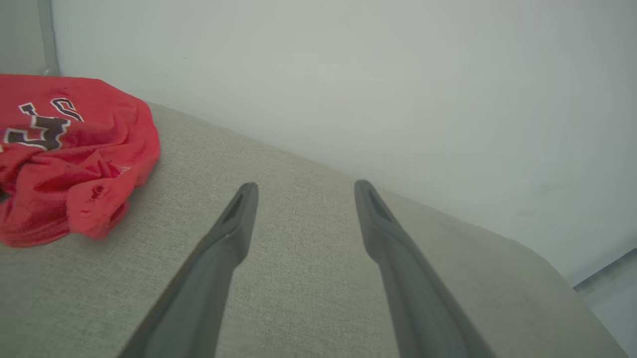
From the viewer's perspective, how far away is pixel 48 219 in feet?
0.61

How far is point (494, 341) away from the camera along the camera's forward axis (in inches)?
11.41

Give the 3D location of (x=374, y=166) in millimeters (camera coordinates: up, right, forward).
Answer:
(13, 161, 679)

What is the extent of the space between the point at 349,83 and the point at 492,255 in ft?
1.53

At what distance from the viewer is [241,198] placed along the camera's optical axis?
93 millimetres

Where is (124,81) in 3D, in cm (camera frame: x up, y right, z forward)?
(22.8, -48.7, 59.4)

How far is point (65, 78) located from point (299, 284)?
39.5 centimetres

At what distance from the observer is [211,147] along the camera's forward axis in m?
0.38

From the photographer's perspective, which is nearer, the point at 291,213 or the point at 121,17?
the point at 291,213

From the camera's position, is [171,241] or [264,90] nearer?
[171,241]

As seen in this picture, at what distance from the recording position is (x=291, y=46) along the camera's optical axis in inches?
21.07

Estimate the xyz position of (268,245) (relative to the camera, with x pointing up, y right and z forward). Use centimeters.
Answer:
(-8.3, -5.5, 27.2)

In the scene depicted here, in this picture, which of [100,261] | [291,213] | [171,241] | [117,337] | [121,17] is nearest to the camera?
[117,337]

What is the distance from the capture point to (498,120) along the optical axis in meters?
0.59

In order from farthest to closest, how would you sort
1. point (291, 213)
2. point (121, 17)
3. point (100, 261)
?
1. point (121, 17)
2. point (291, 213)
3. point (100, 261)

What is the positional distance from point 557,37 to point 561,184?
423mm

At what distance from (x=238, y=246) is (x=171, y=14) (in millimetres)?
637

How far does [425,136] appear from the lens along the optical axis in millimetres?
625

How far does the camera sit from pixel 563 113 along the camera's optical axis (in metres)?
0.57

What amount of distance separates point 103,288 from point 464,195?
806mm

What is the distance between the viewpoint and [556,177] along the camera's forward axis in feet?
2.19

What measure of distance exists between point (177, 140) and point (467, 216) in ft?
2.65

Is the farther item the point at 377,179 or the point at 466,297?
the point at 377,179
